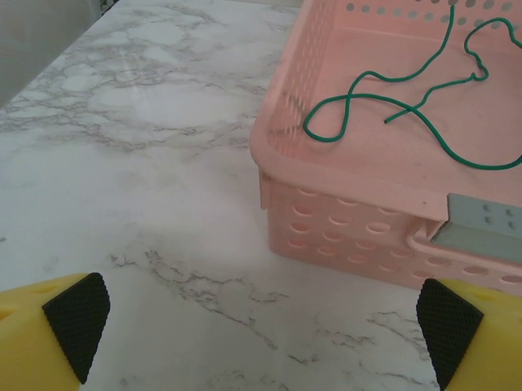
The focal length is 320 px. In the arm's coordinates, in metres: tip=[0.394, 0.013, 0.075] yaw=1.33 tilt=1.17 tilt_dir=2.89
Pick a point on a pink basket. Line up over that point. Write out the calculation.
Pink basket: at (343, 232)
Spot straight below the gripper: (259, 346)
Offset right in the image ~ 0.032 m
Offset up in the image ~ 0.032 m
Image right, in the arm's axes = (cos(yaw), sin(yaw)) = (cos(1.33), sin(1.33)) = (0.238, 0.971)
Image up, in the arm's axes = (-sin(yaw), cos(yaw)) = (-0.971, 0.238)
Move = offset right * image right + offset up * image up = 0.032 * (0.238, 0.971) + 0.032 * (-0.971, 0.238) = (-0.023, 0.039) m
Goal = tip + move = (0.394, 0.013) + (-0.023, 0.039) = (0.371, 0.052) m
Length of the move = sqrt((-0.023)**2 + 0.039**2) = 0.045 m
Lined up before moving (within 0.02 m)? 0.045 >= 0.02, so no
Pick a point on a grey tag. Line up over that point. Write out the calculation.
Grey tag: at (488, 227)
Spot straight below the gripper: (259, 346)
Offset right in the image ~ 0.064 m
Offset up in the image ~ 0.015 m
Image right, in the arm's axes = (cos(yaw), sin(yaw)) = (cos(1.33), sin(1.33)) = (0.238, 0.971)
Image up, in the arm's axes = (-sin(yaw), cos(yaw)) = (-0.971, 0.238)
Move = offset right * image right + offset up * image up = 0.064 * (0.238, 0.971) + 0.015 * (-0.971, 0.238) = (0.001, 0.066) m
Goal = tip + move = (0.394, 0.013) + (0.001, 0.066) = (0.395, 0.079) m
Length of the move = sqrt(0.001**2 + 0.066**2) = 0.066 m
Lined up before moving (within 0.02 m)? 0.066 >= 0.02, so no
